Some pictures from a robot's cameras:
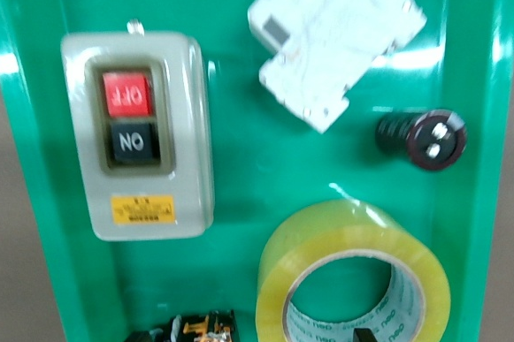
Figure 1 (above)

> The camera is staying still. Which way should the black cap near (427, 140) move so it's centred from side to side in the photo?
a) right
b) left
b)
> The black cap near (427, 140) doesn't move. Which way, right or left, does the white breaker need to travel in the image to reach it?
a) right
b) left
a)
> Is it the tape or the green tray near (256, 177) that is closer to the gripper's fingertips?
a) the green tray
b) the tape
b)
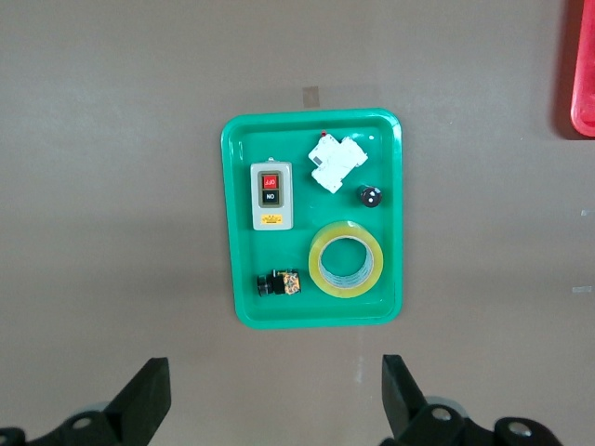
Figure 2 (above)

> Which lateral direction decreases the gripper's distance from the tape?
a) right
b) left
a)
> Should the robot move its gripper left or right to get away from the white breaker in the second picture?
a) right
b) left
b)
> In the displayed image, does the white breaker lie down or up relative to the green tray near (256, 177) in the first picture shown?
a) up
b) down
a)
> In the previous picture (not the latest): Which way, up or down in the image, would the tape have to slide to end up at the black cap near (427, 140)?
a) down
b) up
b)
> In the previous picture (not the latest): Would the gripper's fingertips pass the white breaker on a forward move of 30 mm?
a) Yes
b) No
a)
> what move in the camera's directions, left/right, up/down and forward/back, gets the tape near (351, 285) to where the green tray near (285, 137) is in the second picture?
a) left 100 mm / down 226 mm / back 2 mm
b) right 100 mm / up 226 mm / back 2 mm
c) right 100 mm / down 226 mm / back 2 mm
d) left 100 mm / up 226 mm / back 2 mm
d)
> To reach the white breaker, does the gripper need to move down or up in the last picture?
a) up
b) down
a)
